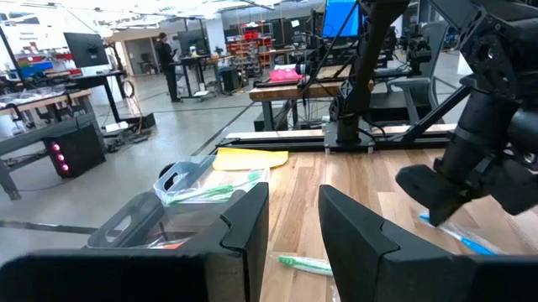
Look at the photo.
How far across, left or right, is the toothbrush at pixel column 472, row 244 from the jaws, in millimetres?

right 276

What's the distance to the toothbrush at pixel column 472, row 244 from the camera position, in millimetres? Number only.

384

